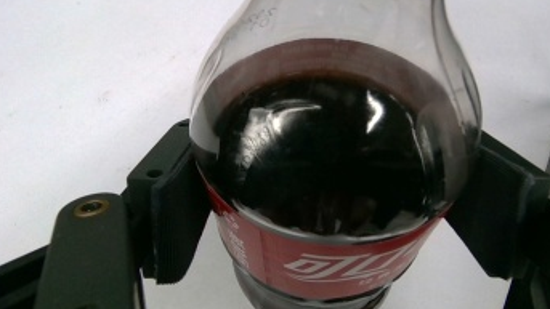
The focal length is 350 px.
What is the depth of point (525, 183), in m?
0.073
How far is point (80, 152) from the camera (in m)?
0.218
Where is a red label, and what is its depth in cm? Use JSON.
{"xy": [316, 271], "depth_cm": 7.8}
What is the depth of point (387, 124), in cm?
6.7
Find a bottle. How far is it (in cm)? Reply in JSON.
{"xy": [335, 117], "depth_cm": 6.6}
